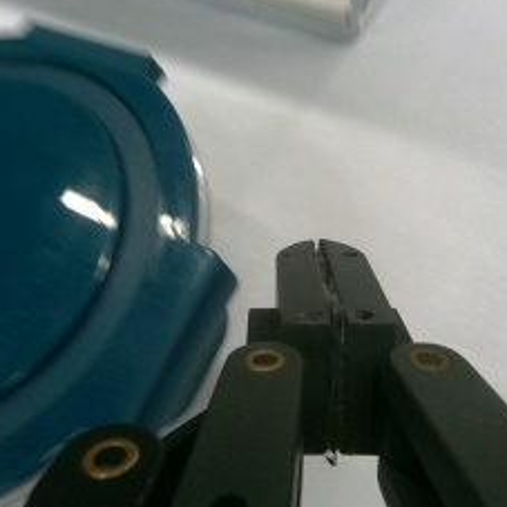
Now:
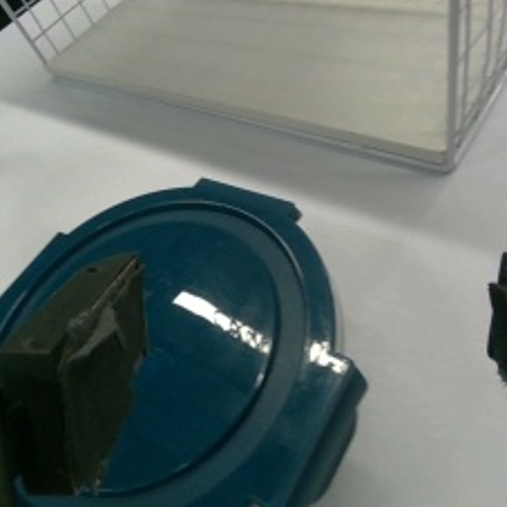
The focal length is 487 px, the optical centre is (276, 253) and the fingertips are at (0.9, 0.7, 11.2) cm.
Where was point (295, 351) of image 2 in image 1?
[145, 242]
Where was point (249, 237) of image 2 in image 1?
[91, 101]
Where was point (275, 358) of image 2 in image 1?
[119, 250]
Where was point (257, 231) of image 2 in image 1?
[103, 92]
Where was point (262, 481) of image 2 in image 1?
[91, 409]
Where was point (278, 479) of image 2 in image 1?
[115, 402]
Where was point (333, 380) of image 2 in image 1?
[191, 278]
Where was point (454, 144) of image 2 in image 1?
[359, 1]
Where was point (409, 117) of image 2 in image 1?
out of view
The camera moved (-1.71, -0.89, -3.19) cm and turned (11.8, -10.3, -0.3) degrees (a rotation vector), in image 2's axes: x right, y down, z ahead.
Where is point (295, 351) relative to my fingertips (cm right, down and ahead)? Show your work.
In image 1: (145, 242)
Lens distortion: small
Without the rotation = (145, 242) rotated by (-11.8, 10.3, 0.3) degrees = (234, 342)
Shift in x = 234 - 295 = -61 px
Pixels from centre = 234 - 276 = -42 px
Depth = (focal length * move right - pixels from centre * move ahead) / shift = (487 * (-1.71) - (-42) * (-3.19)) / (-61) = (-832.77 - 133.98) / (-61) = -966.75 / (-61) = 15.8 cm
Right of the camera = (x - centre x) * depth / focal length = (295 - 276) * 15.8 / 487 = 0.6 cm
Down from the camera = (y - centre y) * depth / focal length = (351 - 253) * 15.8 / 487 = 3.2 cm
From the fingertips = (right, down, depth) - fingertips = (0.6, 3.2, 15.8) - (0.9, 0.7, 11.2) = (-0.3, 2.5, 4.6) cm
Between the fingers? no
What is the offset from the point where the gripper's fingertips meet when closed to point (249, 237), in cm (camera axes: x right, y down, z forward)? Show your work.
In image 1: (91, 101)
Lens distortion: small
Without the rotation = (91, 101) rotated by (-11.8, 10.3, 0.3) degrees = (192, 210)
Shift in x = 192 - 249 = -57 px
Pixels from centre = 192 - 276 = -84 px
Depth = (focal length * move right - pixels from centre * move ahead) / shift = (487 * (-1.71) - (-84) * (-3.19)) / (-57) = (-832.77 - 267.96) / (-57) = -1100.73 / (-57) = 19.3 cm
Right of the camera = (x - centre x) * depth / focal length = (249 - 276) * 19.3 / 487 = -1.1 cm
Down from the camera = (y - centre y) * depth / focal length = (237 - 253) * 19.3 / 487 = -0.6 cm
From the fingertips = (right, down, depth) - fingertips = (-1.1, -0.6, 19.3) - (0.9, 0.7, 11.2) = (-2.0, -1.3, 8.1) cm
Between the fingers? no
